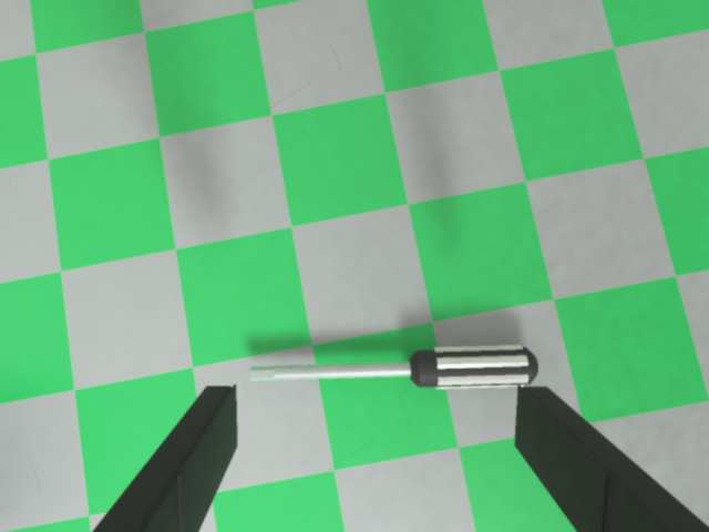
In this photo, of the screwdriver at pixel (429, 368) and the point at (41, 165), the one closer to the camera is the screwdriver at pixel (429, 368).
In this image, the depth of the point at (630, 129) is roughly 8 inches.
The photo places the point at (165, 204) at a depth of 8 inches.
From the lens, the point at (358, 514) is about 7 inches away.
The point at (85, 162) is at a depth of 8 inches.
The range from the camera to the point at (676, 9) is 8 inches.
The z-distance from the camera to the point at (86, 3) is 8 inches.
